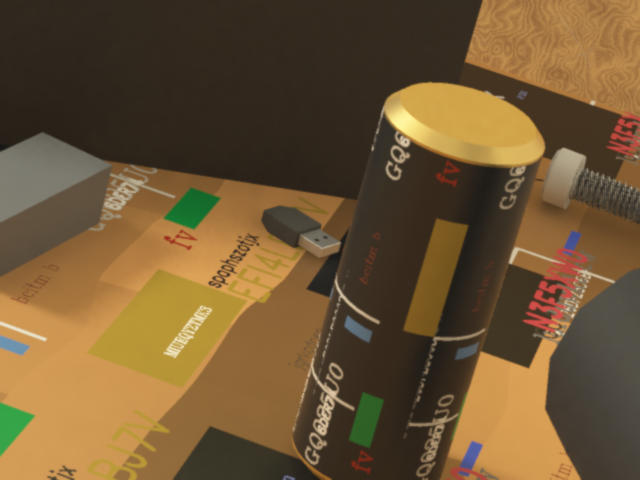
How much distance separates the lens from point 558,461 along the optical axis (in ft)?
2.81

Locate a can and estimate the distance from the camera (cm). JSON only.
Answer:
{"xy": [416, 284], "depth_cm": 76.4}

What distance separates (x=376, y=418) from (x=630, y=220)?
30.6 centimetres

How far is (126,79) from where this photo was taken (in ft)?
3.18

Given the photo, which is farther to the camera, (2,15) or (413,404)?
(2,15)

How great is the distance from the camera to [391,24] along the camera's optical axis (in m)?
0.97

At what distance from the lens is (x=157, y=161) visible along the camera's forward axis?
3.240 feet

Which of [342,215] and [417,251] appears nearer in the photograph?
[417,251]

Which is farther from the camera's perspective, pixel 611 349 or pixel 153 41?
pixel 153 41

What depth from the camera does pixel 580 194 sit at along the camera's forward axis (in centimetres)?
104.4

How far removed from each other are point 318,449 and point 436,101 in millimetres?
124

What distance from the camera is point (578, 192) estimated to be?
3.427ft

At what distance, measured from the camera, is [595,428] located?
673mm

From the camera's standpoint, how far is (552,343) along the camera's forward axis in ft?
3.07

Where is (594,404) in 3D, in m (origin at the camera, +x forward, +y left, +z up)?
(0.677, -0.077, -0.046)

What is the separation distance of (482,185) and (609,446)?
0.12 m

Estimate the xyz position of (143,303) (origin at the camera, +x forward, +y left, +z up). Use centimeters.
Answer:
(88.6, 6.5, -2.3)

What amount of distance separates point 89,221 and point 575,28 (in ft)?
2.06
